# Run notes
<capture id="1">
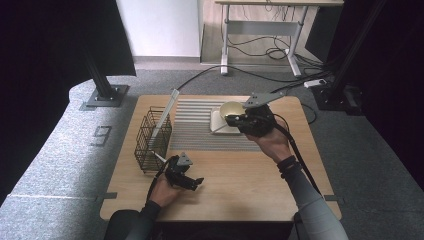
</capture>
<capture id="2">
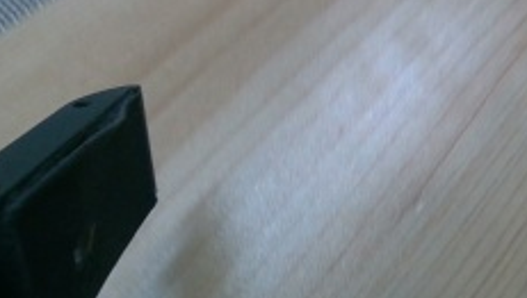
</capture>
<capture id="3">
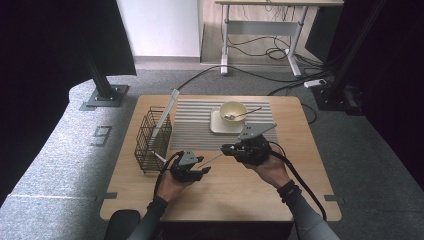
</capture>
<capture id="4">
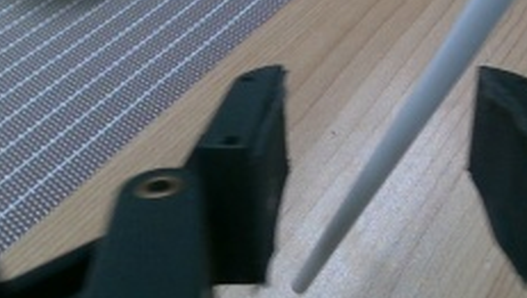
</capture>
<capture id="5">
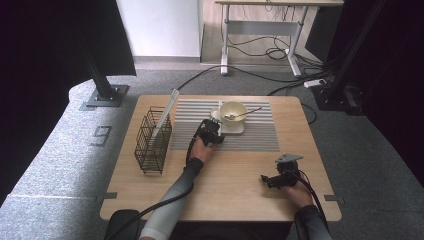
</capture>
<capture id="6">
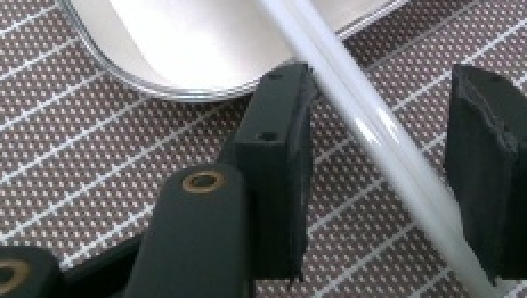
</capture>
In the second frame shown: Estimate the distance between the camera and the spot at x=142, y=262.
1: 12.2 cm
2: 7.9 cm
1
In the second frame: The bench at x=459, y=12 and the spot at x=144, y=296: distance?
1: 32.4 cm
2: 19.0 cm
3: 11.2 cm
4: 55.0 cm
3
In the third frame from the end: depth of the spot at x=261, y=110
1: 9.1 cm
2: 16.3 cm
1
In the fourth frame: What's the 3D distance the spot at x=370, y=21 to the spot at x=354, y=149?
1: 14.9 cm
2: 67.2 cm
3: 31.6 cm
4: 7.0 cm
4
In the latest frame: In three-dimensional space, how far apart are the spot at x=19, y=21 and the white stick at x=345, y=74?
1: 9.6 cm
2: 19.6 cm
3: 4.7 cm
1
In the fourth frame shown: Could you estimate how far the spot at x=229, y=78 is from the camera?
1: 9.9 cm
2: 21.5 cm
2
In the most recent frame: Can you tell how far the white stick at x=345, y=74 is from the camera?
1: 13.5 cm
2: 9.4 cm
2
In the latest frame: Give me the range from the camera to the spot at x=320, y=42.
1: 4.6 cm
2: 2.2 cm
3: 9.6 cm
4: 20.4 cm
3
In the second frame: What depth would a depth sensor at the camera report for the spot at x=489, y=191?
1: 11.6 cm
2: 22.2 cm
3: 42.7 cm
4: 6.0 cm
1
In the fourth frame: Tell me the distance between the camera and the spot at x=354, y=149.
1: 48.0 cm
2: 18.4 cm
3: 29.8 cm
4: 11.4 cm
2
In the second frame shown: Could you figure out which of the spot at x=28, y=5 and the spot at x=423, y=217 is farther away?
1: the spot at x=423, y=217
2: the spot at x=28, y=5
2
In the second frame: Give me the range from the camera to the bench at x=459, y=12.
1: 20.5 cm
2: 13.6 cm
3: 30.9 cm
2
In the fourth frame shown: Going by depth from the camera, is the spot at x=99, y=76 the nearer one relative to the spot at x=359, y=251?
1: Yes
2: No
2
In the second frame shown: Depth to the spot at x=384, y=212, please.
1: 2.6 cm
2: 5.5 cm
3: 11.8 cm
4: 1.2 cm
3
